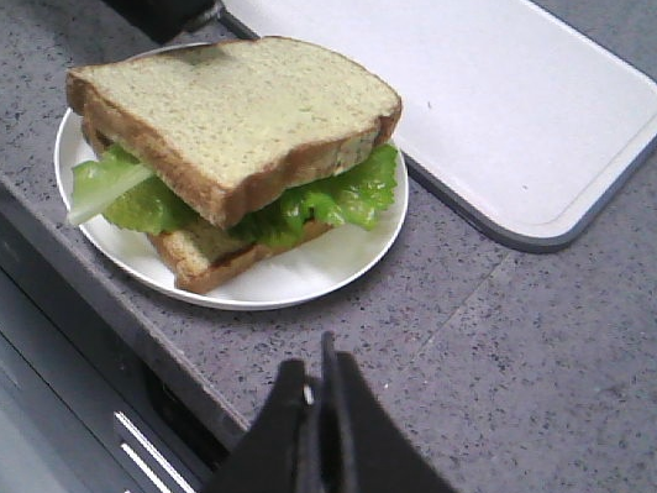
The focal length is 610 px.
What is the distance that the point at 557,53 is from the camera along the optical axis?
1.577 feet

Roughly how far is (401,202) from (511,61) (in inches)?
7.85

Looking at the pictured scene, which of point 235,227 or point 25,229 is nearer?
point 235,227

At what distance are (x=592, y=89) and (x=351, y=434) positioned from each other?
446mm

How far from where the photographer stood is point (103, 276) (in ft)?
0.929

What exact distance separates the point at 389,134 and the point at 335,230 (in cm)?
5.9

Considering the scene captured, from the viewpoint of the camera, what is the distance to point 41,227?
0.978 ft

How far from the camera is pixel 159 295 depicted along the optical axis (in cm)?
28.4

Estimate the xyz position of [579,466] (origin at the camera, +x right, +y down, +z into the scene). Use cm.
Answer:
(11.4, 10.0, 28.5)

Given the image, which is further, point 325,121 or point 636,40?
point 636,40

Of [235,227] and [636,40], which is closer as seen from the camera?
[235,227]

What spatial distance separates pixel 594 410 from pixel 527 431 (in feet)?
0.133

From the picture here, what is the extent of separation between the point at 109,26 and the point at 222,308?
0.730 feet

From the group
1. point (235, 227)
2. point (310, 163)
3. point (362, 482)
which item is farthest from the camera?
point (235, 227)

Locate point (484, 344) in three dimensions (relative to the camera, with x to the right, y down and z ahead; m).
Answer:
(0.079, 0.049, 0.312)

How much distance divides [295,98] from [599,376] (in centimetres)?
20.7

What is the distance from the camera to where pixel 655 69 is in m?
0.514

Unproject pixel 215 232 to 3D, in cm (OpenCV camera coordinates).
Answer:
(-5.4, -0.6, 28.7)

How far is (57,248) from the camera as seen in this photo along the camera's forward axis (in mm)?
297

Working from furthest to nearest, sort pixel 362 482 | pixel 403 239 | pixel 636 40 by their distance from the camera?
pixel 636 40, pixel 403 239, pixel 362 482

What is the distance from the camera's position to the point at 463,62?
0.445 meters

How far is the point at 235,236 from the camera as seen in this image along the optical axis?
11.33 inches

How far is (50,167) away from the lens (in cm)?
31.2
